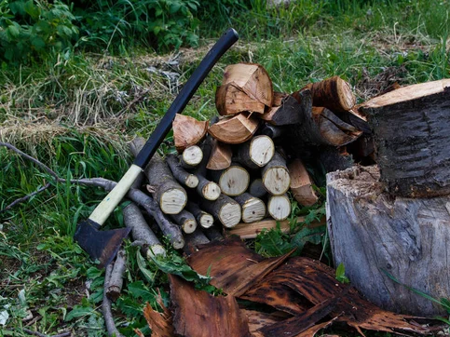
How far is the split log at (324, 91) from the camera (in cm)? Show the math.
Endpoints: (295, 92), (354, 106)
Real span ~ 36.1 cm
Apparent span = sqrt((354 - 295)**2 + (106 - 92)**2) = 61 px
Focal length ~ 580 px
Distance from the camera = focal length * real span / apparent span = 580 * 36.1 / 61 = 343.2 cm
